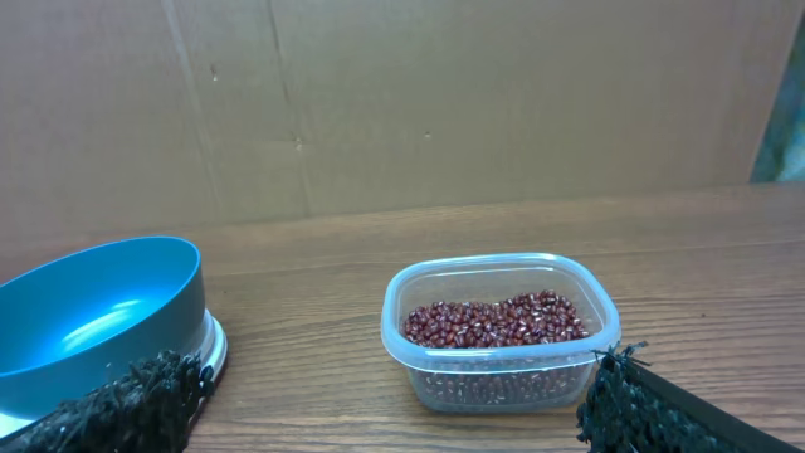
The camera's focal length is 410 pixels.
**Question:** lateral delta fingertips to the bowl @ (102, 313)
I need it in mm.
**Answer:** 273 millimetres to the left.

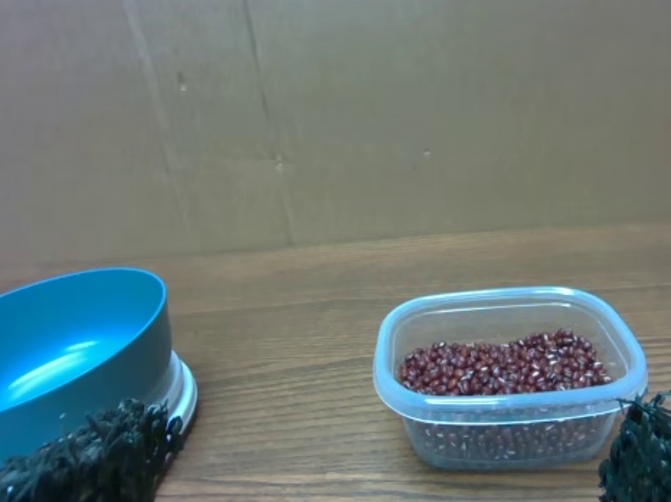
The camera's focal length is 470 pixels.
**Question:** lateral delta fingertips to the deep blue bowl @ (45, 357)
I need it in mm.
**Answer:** 278 millimetres to the left.

